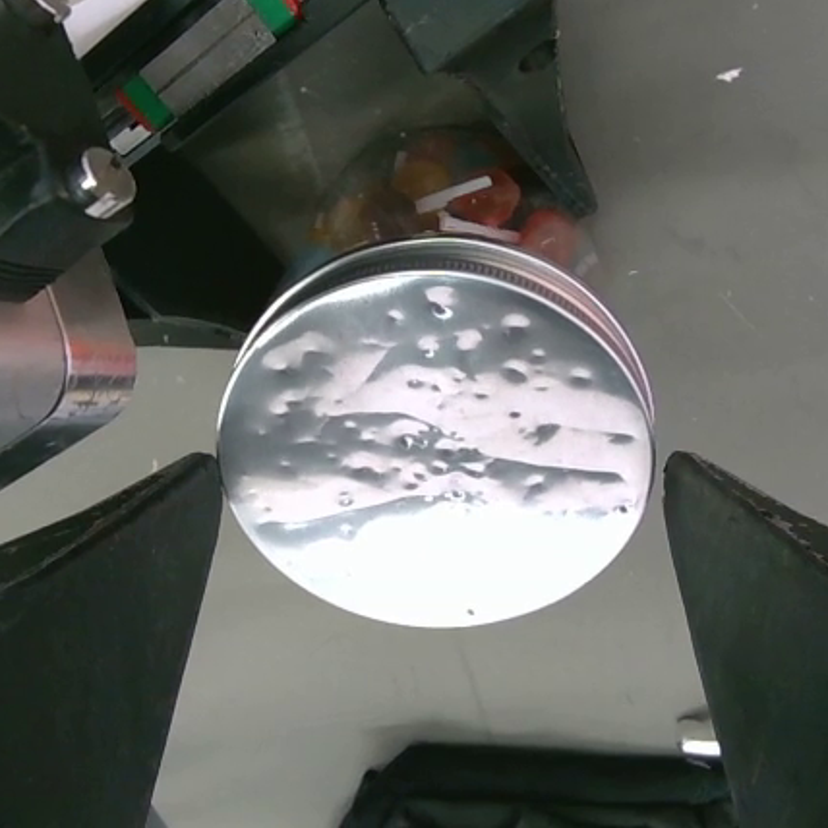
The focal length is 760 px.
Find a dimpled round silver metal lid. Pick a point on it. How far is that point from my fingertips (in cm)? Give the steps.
Where the fingertips would meet: at (441, 473), depth: about 14.9 cm
Dimpled round silver metal lid: at (436, 440), depth: about 14.3 cm
Ahead = object depth - fingertip depth = 14.3 - 14.9 = -0.6 cm
Right of the fingertips: about -0.1 cm
Down from the fingertips: about -0.7 cm
Distance = sqrt(ahead^2 + right^2 + down^2) = sqrt((-0.6)^2 + (-0.1)^2 + (-0.7)^2) = 0.9 cm
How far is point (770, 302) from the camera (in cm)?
23.6
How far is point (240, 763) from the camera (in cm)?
36.5
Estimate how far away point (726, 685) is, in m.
0.116
